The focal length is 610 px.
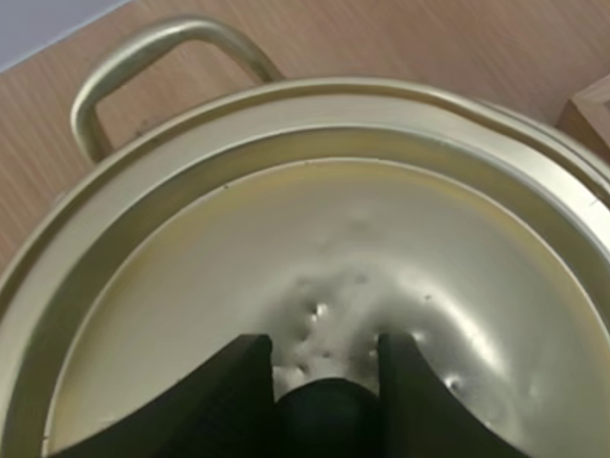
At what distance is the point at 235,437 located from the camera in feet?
0.343

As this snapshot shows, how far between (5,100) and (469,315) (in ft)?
0.732

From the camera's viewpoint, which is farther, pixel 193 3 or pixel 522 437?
pixel 193 3

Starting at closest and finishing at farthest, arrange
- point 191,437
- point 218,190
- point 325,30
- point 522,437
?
point 191,437
point 522,437
point 218,190
point 325,30

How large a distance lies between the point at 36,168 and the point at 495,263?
197 millimetres

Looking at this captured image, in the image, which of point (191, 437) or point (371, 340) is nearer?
point (191, 437)

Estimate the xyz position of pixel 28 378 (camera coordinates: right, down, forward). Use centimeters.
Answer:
(-6.1, 3.3, 14.4)

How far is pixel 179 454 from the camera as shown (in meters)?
0.082

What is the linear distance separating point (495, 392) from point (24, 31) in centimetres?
23.5

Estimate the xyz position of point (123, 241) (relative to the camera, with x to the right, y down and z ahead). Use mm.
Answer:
(-42, 3, 149)

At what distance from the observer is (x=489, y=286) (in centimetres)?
13.6

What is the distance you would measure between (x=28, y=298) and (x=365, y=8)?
6.74 inches

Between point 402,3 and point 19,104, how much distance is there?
0.543ft

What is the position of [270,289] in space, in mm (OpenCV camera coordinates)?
(-8, 14, 145)

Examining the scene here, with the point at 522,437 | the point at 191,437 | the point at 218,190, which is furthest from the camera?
the point at 218,190

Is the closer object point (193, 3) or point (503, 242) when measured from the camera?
point (503, 242)

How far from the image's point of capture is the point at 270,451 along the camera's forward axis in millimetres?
119

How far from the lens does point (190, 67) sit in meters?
0.256

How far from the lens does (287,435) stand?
117 millimetres

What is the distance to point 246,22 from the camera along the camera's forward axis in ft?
0.842

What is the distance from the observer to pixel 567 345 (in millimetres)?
131

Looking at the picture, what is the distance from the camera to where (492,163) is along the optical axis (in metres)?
0.137

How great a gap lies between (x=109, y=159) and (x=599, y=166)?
0.115m
